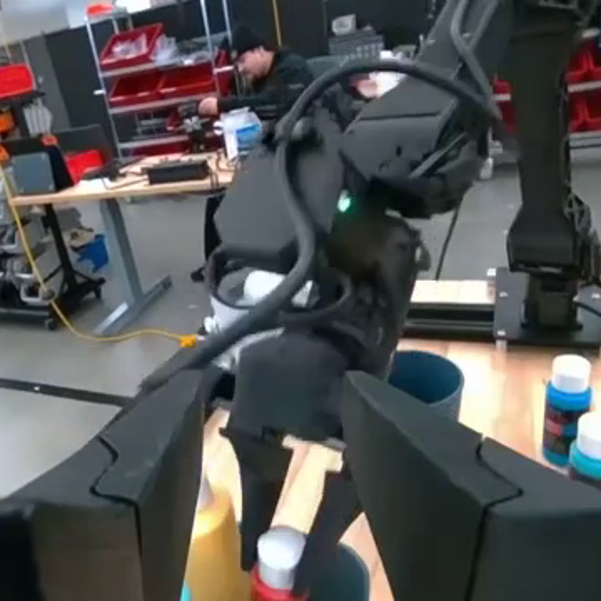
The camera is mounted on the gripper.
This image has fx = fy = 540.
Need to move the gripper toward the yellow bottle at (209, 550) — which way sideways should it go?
left
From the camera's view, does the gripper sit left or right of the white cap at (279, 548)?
left
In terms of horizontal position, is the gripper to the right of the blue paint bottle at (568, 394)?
nope
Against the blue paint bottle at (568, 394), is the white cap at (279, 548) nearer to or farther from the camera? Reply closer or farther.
closer
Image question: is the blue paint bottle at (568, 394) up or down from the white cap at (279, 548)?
up
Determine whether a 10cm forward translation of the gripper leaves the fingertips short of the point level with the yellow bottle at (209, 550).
yep
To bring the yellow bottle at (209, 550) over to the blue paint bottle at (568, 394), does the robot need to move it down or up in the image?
up
